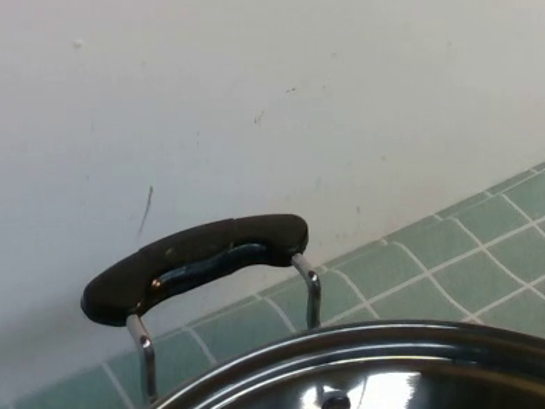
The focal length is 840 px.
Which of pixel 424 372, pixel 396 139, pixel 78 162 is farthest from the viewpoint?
pixel 396 139

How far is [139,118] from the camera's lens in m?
0.40

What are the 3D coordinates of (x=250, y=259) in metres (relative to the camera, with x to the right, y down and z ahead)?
(-0.008, 0.020, 0.309)

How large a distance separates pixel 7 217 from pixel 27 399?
137 millimetres

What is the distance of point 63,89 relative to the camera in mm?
371

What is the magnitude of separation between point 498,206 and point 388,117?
0.20m

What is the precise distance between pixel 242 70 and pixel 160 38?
5.0 cm

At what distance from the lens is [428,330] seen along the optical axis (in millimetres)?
303

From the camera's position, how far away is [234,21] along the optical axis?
0.39 meters

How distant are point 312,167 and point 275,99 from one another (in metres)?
0.06

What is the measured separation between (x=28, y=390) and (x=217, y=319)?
113 mm

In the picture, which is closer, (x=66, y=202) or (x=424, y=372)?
(x=424, y=372)

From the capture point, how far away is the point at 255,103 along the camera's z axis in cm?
43.3

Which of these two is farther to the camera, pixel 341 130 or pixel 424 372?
pixel 341 130

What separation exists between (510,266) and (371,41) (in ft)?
0.78

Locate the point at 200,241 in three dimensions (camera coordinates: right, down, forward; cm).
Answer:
(-2.6, 1.3, 30.3)

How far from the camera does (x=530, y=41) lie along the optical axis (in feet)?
1.67

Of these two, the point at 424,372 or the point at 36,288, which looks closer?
the point at 424,372

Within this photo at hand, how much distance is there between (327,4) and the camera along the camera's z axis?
0.41 metres

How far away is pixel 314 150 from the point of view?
1.575 feet

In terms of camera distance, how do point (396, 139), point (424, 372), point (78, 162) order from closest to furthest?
point (424, 372) → point (78, 162) → point (396, 139)

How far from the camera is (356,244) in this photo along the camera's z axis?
1.825 feet

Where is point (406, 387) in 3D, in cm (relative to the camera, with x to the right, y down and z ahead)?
(5.0, 6.8, 30.8)
